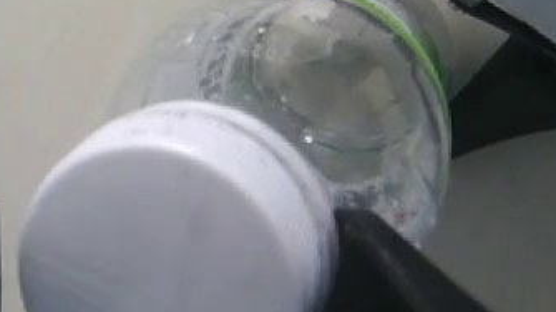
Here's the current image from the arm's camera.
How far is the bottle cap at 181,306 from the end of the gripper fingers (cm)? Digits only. 1.8
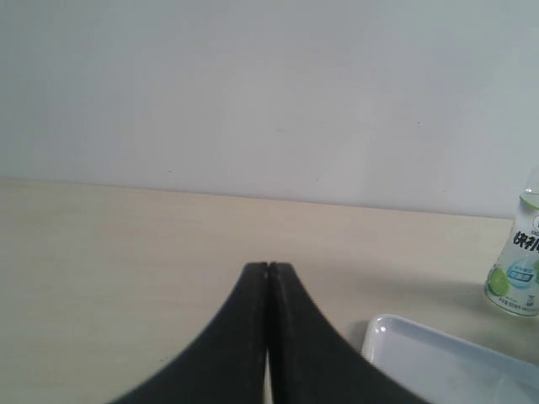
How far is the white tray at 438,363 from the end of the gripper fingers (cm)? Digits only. 36.1
